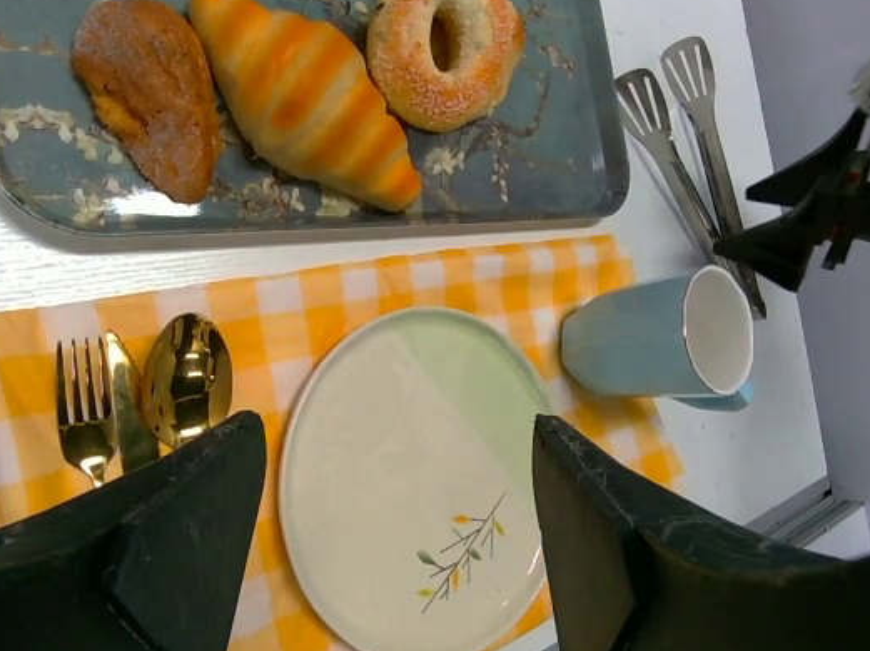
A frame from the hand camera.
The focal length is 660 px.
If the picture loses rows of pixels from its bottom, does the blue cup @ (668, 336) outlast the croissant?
no
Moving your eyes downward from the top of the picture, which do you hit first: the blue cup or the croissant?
the croissant
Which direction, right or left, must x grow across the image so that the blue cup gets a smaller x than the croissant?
left
